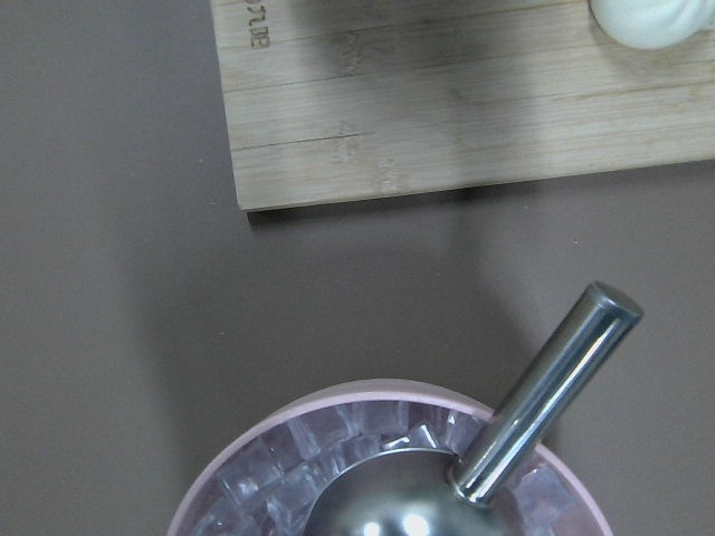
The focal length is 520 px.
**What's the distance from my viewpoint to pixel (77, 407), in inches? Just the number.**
12.6

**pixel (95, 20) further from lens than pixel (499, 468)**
Yep.

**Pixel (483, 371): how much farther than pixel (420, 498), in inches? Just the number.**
4.0

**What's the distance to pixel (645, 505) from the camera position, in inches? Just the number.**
11.9

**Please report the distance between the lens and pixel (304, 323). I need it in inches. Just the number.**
12.0

